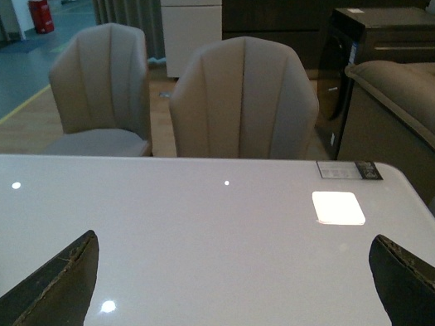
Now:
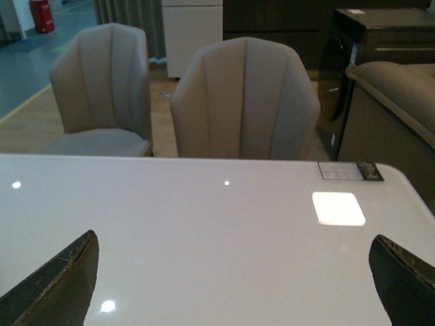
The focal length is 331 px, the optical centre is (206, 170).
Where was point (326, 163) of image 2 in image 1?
[325, 163]
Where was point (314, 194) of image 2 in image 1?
[314, 193]
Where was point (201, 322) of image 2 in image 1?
[200, 321]
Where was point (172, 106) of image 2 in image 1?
[171, 106]
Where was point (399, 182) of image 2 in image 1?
[398, 181]
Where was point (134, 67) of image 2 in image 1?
[133, 67]
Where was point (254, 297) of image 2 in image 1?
[253, 296]
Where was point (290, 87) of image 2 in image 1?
[289, 86]
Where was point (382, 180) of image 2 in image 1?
[381, 179]
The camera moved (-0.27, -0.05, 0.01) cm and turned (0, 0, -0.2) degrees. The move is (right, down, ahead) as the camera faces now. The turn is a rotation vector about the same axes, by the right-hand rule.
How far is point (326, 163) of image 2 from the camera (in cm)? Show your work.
Same point in image 1: (325, 163)
Lens distortion: small
Without the rotation = (325, 163) rotated by (0, 0, 0.2) degrees = (325, 163)
Shift in x = 325 − 326 = -1 px, too small to triangulate
Depth ≈ 82.6 cm
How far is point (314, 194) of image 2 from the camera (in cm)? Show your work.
Same point in image 1: (314, 193)
Lens distortion: small
Without the rotation = (314, 193) rotated by (0, 0, 0.2) degrees = (314, 193)
Shift in y = 193 − 194 = -1 px, too small to triangulate
Depth ≈ 71.4 cm
